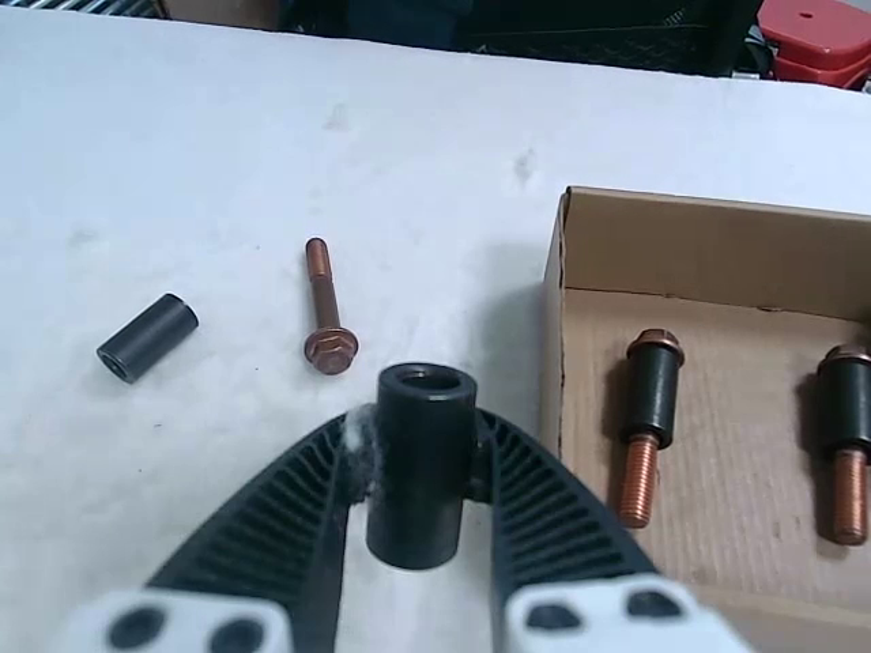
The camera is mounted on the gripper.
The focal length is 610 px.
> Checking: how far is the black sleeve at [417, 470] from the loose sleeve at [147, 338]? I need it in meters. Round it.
roughly 0.16 m
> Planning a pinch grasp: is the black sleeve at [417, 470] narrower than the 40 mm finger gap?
yes
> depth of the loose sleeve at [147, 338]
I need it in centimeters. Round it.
About 23 cm from the camera.
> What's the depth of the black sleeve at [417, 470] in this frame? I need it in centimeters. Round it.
It's roughly 12 cm from the lens.
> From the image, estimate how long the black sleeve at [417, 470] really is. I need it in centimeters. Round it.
Estimated 4 cm.
